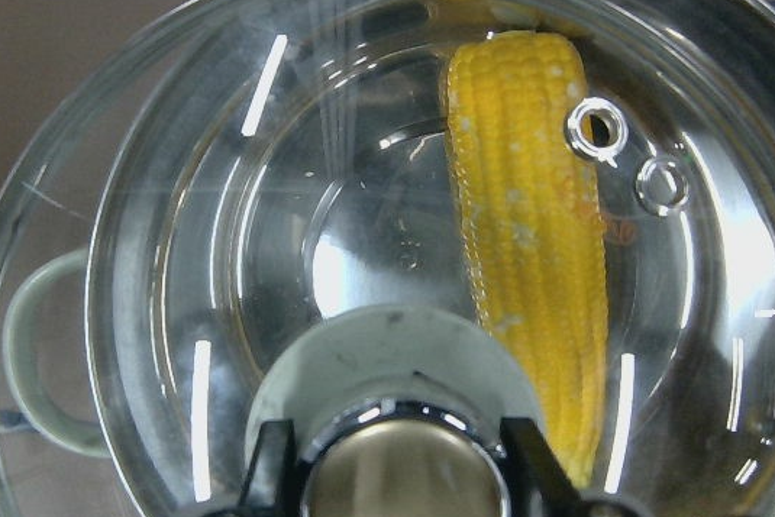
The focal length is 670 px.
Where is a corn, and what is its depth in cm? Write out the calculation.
Location: (528, 194)
Endpoints: (470, 268), (602, 252)
Size in pixels = sqrt((602 - 470)^2 + (268 - 252)^2) = 133 px
Real size ≈ 4.6 cm
Depth = focal length * real size / size in pixels = 670 * 4.6 / 133 = 23.2 cm
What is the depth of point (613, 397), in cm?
27.4
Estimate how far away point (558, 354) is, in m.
0.24
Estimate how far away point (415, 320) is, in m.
0.16
